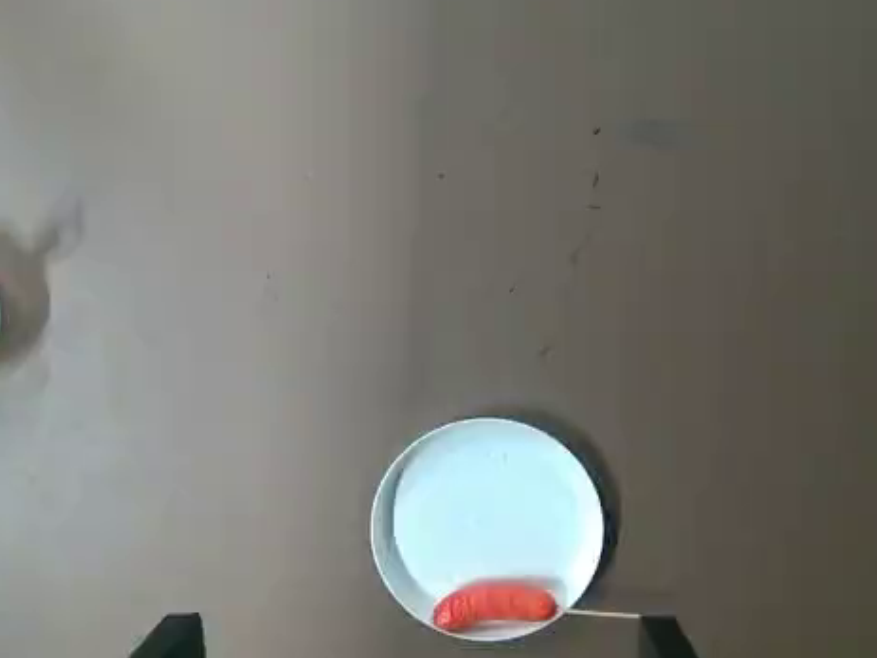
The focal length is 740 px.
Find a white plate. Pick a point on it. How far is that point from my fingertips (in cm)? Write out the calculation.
Where the fingertips would meet: pixel (426, 622), depth ~ 15.6 cm
White plate: pixel (487, 499), depth ~ 58.9 cm
Forward = object depth - fingertip depth = 58.9 - 15.6 = 43.3 cm
Right of the fingertips ~ 2.5 cm
Down from the fingertips ~ 5.3 cm
Straight-line distance = sqrt(forward**2 + right**2 + down**2) = sqrt(43.3**2 + 2.5**2 + 5.3**2) = 43.7 cm
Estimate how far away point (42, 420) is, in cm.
59.7
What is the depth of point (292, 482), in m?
0.596
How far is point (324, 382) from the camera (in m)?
0.585
